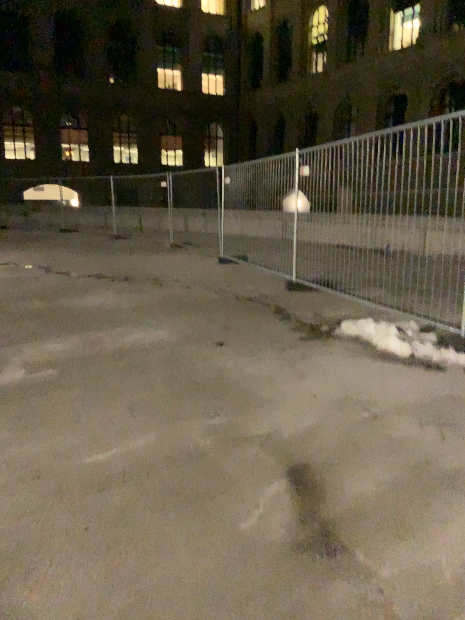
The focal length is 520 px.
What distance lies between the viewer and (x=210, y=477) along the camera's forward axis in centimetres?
243

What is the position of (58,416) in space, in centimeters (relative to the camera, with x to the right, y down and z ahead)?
(-105, 68, 311)

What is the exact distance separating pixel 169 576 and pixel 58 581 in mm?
384

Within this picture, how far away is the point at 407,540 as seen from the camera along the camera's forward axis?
2.03 meters

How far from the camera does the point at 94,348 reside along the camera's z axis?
4.53 m

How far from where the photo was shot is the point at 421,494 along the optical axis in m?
2.33

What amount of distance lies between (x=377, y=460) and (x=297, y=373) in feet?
4.35

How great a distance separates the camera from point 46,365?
13.4ft

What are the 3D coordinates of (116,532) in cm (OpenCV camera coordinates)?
(-45, 91, 203)

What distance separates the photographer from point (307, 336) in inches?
195

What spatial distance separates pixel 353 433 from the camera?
2.87 metres

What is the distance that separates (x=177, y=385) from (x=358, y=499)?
166cm

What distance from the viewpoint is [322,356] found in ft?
14.1

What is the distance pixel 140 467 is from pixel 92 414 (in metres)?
0.76

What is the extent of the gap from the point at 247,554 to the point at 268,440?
2.87 ft

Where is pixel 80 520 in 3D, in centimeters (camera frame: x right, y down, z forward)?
(-62, 89, 210)

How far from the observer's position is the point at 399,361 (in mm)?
4152

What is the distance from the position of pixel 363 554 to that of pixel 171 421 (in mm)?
1395
